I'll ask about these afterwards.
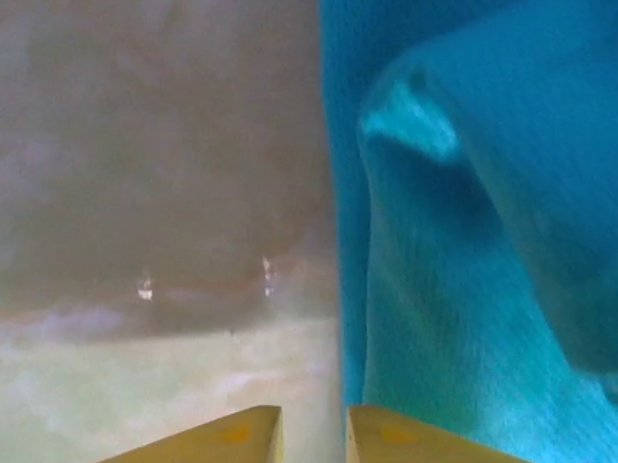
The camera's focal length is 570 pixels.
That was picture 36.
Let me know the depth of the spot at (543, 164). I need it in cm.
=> Approximately 8.3 cm
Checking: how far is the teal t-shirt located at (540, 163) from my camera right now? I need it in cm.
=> Approximately 8.3 cm
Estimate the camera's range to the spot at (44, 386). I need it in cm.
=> Approximately 10.9 cm
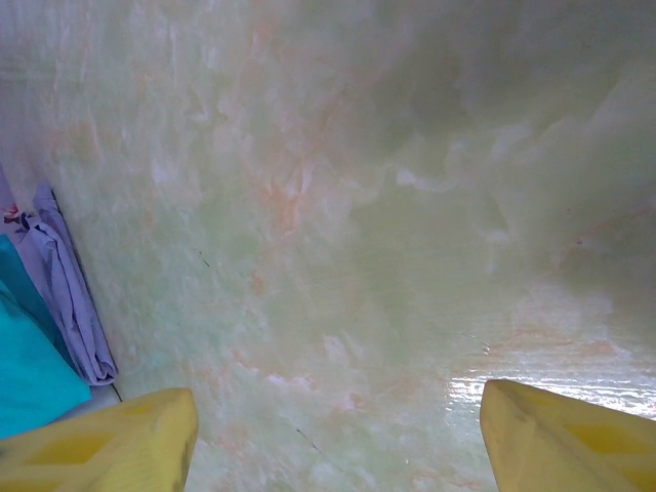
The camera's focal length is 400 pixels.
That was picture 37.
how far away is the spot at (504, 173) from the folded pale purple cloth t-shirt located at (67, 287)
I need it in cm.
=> Approximately 45.2 cm
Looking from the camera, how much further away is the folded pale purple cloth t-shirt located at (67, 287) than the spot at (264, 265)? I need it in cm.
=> Approximately 21.5 cm
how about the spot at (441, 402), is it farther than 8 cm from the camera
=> Yes
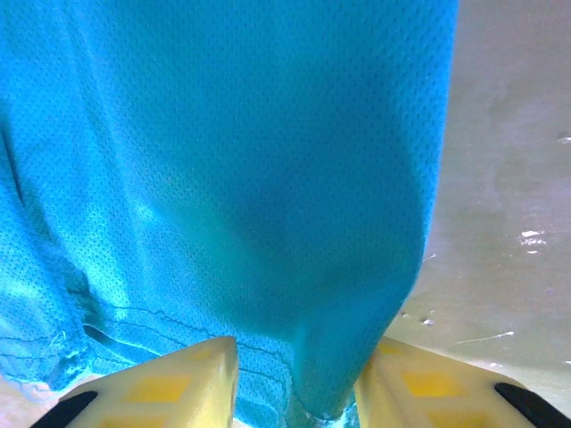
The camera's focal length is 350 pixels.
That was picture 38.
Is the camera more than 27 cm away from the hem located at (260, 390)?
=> No
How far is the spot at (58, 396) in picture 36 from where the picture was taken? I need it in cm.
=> Approximately 11.1 cm
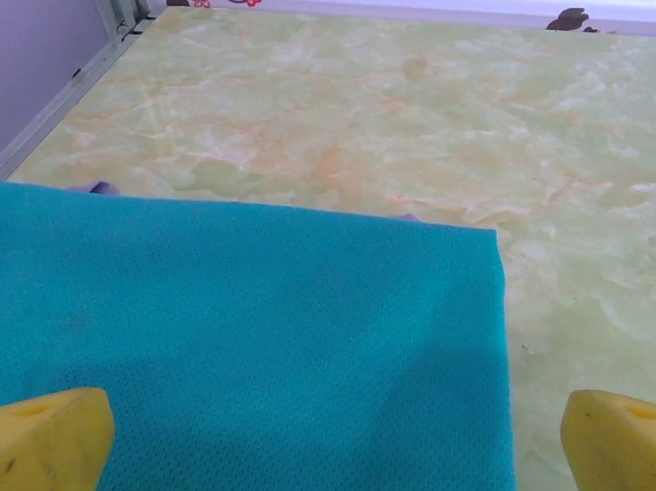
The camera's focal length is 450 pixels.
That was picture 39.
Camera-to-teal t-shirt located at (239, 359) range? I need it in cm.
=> Approximately 12.4 cm
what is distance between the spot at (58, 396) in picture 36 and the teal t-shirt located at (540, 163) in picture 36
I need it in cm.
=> Approximately 9.7 cm
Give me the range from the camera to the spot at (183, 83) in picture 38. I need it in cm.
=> Approximately 7.8 cm
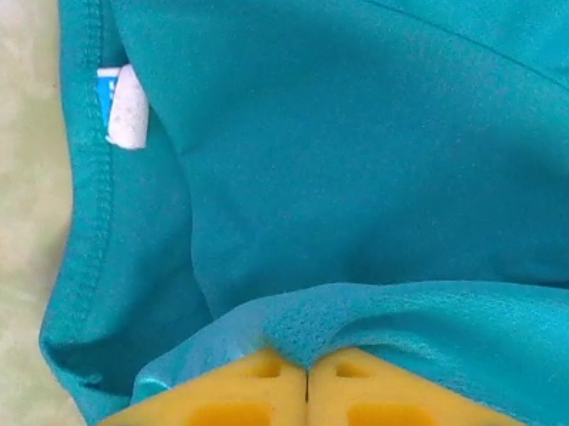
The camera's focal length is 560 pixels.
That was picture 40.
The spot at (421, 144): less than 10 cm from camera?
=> No
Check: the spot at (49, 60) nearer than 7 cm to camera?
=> No
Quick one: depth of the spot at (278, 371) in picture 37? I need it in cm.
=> Approximately 22.0 cm
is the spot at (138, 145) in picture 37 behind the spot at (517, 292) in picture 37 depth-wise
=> Yes
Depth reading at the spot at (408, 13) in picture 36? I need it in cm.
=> Approximately 8.2 cm
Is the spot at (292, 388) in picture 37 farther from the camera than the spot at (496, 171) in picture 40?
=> Yes
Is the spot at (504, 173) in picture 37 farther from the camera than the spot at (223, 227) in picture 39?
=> No
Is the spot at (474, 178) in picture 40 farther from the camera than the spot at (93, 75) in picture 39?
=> No
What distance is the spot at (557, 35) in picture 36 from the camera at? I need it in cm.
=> Approximately 8.2 cm
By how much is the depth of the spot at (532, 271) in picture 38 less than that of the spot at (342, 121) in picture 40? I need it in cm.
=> 9.7 cm
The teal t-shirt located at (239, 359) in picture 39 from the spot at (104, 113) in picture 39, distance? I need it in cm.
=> Approximately 23.3 cm
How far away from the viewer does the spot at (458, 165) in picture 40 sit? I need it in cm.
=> Approximately 18.2 cm
